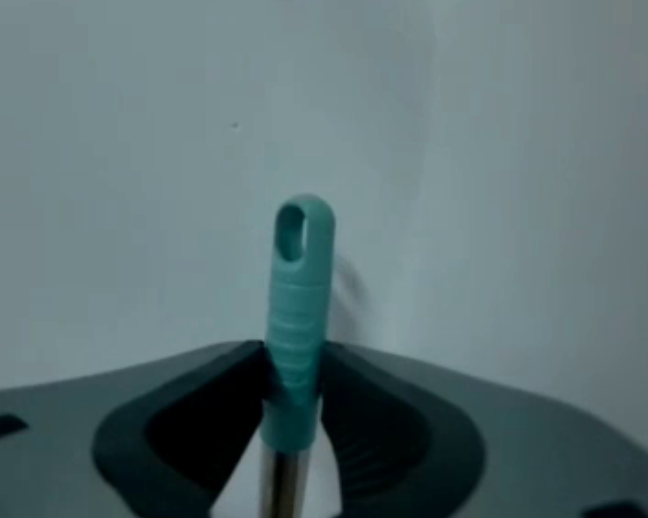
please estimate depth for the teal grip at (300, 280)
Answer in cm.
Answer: 9.8
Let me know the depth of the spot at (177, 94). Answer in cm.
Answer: 8.9
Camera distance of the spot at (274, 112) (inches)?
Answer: 4.0
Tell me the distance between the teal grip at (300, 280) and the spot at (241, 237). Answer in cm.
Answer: 3.7
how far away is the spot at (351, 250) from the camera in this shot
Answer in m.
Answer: 0.127
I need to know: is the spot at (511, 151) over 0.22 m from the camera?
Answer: no
